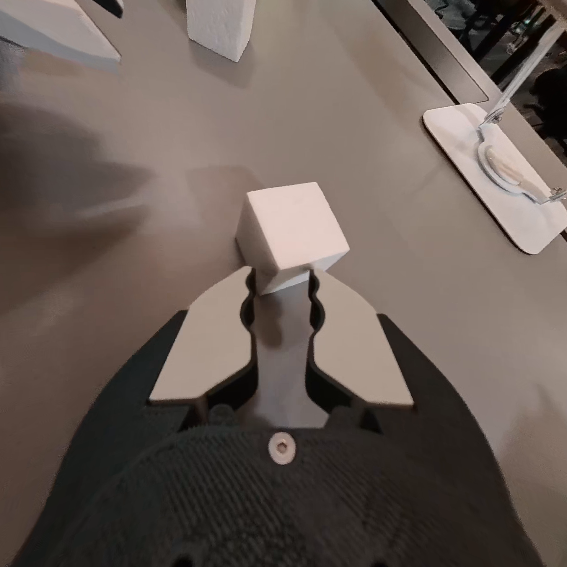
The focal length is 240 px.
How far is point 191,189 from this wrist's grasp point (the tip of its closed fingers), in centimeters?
9.6

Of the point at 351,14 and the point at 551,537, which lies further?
the point at 351,14

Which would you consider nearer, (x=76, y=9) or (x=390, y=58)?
(x=76, y=9)

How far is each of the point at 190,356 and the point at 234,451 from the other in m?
0.034

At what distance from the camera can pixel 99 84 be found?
18.0 cm

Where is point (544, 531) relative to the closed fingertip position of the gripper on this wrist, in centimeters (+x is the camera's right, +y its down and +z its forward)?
(18.9, 18.6, 2.6)

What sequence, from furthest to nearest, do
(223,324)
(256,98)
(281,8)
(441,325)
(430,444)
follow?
1. (281,8)
2. (256,98)
3. (441,325)
4. (223,324)
5. (430,444)

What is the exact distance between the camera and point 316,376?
72 millimetres

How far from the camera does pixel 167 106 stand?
19.3 cm

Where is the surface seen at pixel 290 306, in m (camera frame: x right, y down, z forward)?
(0.005, 0.016, 0.169)

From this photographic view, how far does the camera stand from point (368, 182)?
0.240 meters

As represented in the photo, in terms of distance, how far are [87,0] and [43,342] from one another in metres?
0.287

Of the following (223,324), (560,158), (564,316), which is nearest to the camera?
(223,324)

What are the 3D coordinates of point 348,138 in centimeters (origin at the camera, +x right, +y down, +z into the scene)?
(6.8, -15.4, 25.2)

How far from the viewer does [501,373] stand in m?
0.209

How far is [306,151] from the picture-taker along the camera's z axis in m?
0.226

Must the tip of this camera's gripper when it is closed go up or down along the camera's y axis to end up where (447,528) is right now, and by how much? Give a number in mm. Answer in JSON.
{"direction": "down", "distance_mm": 49}

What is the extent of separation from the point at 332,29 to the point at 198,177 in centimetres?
31.9

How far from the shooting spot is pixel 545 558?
0.164 metres

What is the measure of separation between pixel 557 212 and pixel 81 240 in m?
0.546

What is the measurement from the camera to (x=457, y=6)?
283.2cm

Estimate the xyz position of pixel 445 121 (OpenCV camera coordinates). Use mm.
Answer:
(220, -220, 323)

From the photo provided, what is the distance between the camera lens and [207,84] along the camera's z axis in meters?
0.214

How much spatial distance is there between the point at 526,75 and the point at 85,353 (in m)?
0.496

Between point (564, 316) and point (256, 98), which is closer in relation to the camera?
point (256, 98)

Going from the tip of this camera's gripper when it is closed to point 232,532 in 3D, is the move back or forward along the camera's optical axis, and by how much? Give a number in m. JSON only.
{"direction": "back", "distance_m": 0.106}

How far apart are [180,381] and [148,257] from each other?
109 mm
